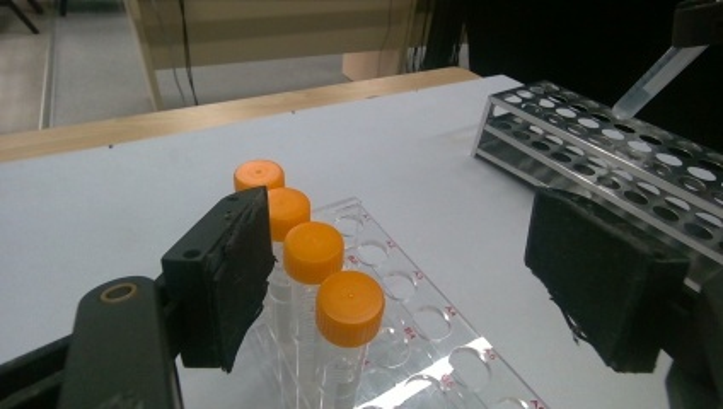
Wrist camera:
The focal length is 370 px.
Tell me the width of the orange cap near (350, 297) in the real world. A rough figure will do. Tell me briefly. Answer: Something like 0.02 m.
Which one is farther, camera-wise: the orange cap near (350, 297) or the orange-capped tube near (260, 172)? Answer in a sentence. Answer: It would be the orange-capped tube.
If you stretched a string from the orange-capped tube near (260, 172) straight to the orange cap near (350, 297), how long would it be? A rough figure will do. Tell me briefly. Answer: Roughly 0.07 m in a straight line.
